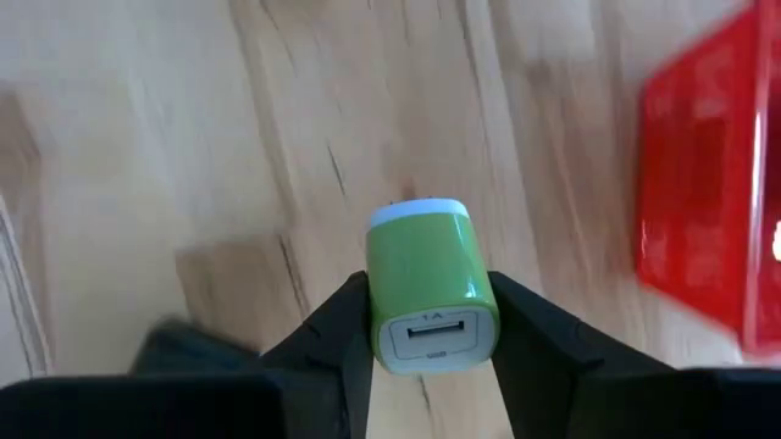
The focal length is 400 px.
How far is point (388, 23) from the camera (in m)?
0.146
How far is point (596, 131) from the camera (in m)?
0.163
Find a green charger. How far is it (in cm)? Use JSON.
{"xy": [435, 311], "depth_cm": 8.0}
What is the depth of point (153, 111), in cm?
13.3
